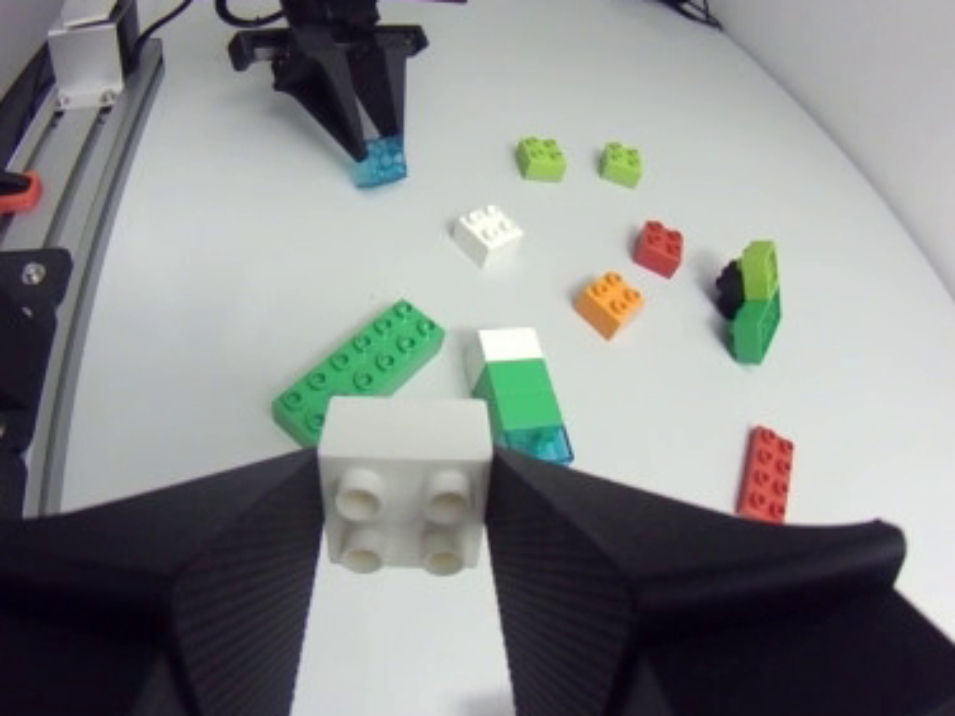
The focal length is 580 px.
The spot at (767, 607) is 22 cm above the work surface.
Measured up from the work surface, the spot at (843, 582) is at 22 cm.
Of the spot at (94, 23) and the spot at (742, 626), the spot at (94, 23) is lower.
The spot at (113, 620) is 21 cm above the work surface.
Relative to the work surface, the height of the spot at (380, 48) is 8 cm.
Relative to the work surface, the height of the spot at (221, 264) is 0 cm.
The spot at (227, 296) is 0 cm above the work surface.
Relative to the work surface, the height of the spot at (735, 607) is 22 cm.
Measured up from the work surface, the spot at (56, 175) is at 4 cm.
